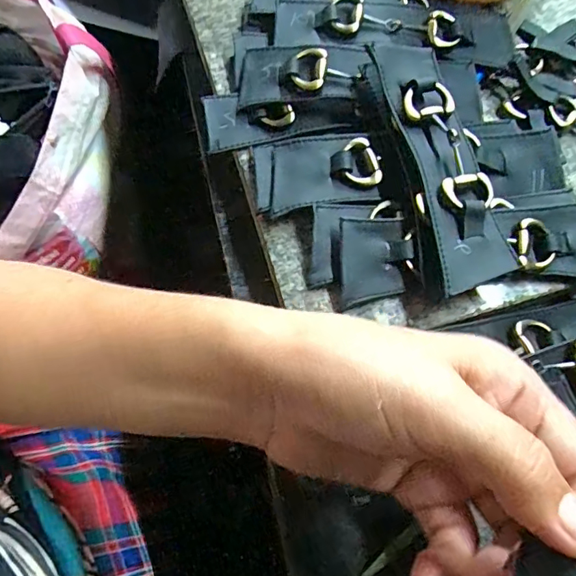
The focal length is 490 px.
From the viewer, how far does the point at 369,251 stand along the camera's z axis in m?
0.23

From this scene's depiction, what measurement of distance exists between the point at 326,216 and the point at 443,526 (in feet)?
0.46

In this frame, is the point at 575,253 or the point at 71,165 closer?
the point at 575,253

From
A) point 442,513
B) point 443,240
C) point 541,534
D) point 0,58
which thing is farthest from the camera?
point 0,58

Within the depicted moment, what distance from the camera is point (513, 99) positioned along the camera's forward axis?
0.28m

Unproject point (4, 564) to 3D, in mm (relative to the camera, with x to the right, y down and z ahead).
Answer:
(-130, 127, 225)

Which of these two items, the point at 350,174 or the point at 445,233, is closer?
the point at 445,233

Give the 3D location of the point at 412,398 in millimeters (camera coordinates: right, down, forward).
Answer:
(35, 31, 138)

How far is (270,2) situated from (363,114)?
94 millimetres

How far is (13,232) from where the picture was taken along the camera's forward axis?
0.35 metres

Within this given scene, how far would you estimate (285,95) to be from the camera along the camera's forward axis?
267 millimetres

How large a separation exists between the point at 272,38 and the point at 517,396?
0.761 feet

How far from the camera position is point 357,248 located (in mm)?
231

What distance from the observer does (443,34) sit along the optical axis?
0.921 ft

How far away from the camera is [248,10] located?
299 millimetres

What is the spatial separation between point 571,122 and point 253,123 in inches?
7.01

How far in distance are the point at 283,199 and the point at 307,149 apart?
32mm

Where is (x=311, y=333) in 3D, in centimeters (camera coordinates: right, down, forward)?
(0.8, 1.5, 16.5)

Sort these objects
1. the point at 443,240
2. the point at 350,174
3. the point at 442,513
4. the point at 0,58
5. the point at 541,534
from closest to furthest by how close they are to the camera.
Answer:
the point at 541,534 → the point at 442,513 → the point at 443,240 → the point at 350,174 → the point at 0,58

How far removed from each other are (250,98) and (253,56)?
3.0cm

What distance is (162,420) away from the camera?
208mm

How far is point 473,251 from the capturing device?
219mm
